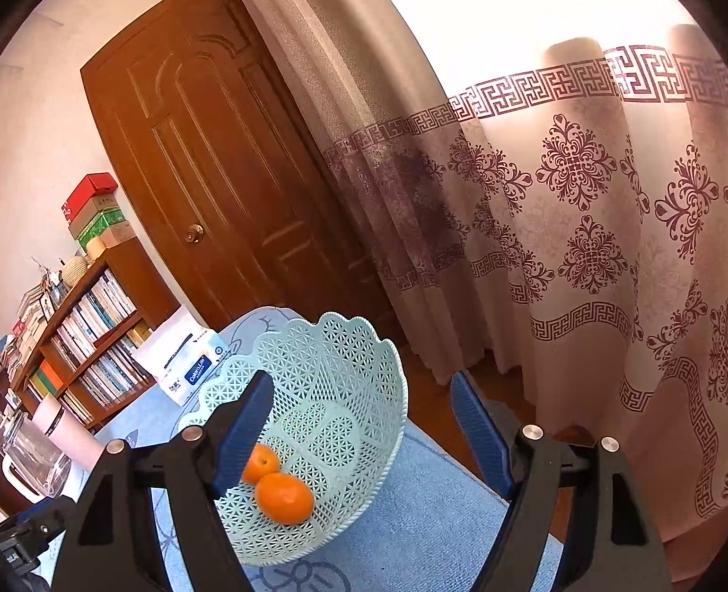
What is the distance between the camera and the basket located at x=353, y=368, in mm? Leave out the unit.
237
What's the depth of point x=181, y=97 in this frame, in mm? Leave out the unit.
777
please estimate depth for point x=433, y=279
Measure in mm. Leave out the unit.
776
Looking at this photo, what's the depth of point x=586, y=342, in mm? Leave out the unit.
448
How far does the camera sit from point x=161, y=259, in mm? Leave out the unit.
1004
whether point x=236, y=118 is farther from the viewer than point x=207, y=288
no
